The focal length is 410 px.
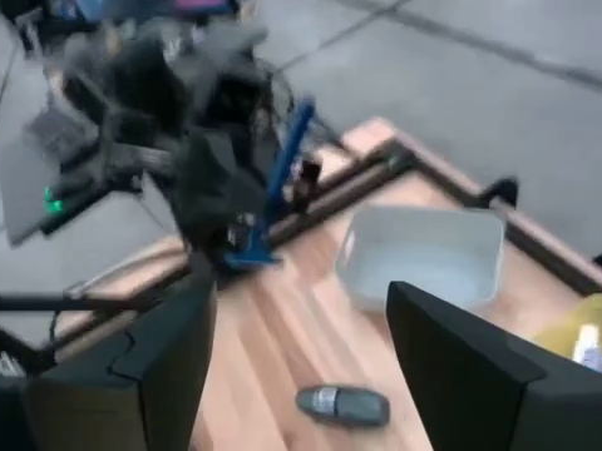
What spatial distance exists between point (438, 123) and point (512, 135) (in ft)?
1.166

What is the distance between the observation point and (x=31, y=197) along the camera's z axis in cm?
96.3

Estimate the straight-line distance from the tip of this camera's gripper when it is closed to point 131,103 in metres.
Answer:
0.305

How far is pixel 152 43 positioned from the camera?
13.23 inches

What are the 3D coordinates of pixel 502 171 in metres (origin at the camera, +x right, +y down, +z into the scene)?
(0.864, -0.236, 1.846)

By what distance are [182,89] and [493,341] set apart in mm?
340

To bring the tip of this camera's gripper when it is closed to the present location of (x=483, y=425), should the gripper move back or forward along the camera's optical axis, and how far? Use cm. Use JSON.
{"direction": "back", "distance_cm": 4.0}

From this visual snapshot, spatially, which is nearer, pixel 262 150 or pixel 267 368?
pixel 262 150

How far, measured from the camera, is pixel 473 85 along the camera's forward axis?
90.66 inches

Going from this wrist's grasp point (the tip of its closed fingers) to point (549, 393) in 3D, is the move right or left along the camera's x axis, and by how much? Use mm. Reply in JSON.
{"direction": "right", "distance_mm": 33}

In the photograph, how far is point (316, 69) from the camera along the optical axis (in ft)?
9.689

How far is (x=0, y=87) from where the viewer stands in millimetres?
4554

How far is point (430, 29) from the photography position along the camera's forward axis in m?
2.850

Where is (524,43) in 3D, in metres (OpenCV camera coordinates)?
(1.260, -1.035, 2.430)

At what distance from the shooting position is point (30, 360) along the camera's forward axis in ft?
2.032

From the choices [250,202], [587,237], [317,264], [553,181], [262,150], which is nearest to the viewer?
[250,202]

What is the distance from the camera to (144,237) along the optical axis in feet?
7.208

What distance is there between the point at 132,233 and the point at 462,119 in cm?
186.7

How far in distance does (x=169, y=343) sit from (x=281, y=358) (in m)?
0.536

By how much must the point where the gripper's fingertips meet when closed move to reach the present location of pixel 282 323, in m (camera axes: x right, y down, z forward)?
(-0.029, 0.129, 0.505)

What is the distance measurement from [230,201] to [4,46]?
631.9 centimetres

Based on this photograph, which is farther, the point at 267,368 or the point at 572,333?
the point at 267,368

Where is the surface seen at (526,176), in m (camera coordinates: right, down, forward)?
(0.933, -0.207, 1.789)

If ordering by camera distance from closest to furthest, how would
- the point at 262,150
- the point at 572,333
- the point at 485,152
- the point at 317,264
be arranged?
1. the point at 262,150
2. the point at 572,333
3. the point at 317,264
4. the point at 485,152

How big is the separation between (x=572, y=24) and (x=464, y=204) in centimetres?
241.9

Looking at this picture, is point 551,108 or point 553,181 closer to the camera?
point 553,181

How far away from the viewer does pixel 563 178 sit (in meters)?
1.734
